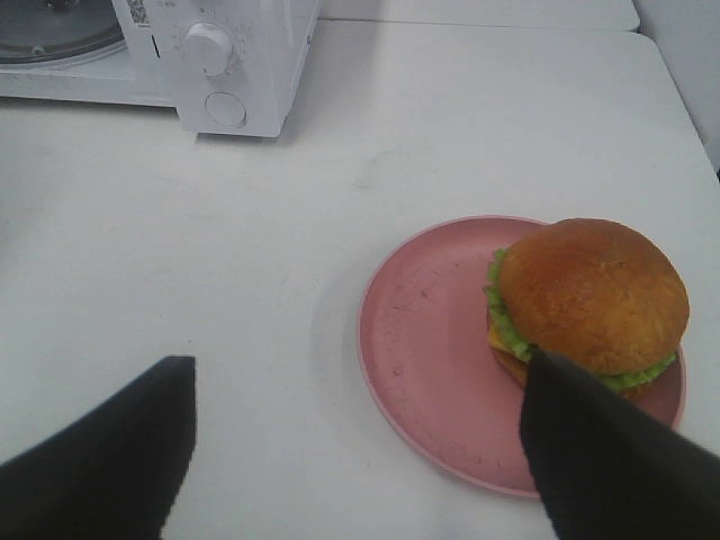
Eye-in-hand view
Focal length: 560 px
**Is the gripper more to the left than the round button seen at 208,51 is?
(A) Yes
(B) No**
(B)

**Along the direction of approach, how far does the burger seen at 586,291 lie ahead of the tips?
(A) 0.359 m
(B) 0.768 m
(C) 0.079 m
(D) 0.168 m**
(D)

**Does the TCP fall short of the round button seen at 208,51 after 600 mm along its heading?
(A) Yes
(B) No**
(B)

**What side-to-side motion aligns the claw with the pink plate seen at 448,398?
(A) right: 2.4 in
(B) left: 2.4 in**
(A)

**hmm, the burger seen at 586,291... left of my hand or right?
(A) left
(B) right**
(B)

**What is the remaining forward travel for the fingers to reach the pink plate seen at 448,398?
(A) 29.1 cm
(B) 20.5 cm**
(B)

